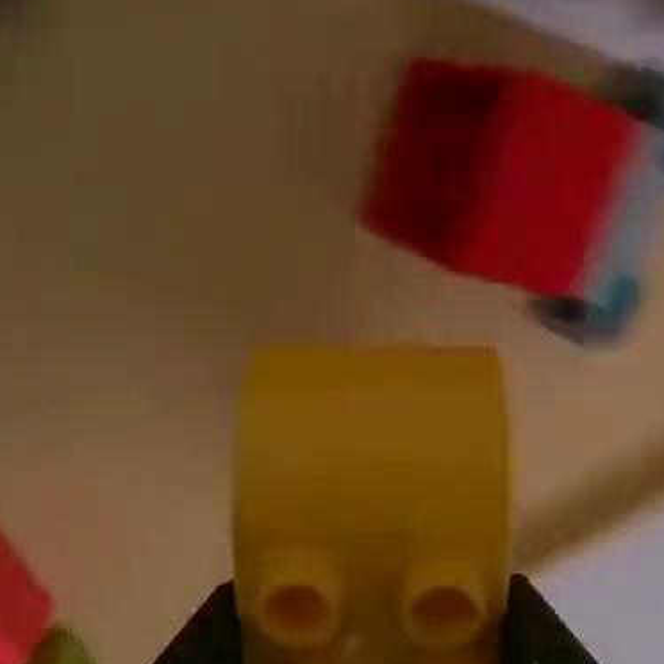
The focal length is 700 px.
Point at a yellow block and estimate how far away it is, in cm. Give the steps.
Pixel: (370, 464)
Endpoints: (235, 557), (510, 560)
Apparent span = √((510 - 235)² + (560 - 557)²) = 275 px
Actual span ≈ 3.2 cm
Distance = focal length · actual span / apparent span = 700 · 3.2 / 275 = 8.1 cm
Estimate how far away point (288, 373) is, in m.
0.090
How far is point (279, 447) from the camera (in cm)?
8.3
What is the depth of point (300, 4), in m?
0.123
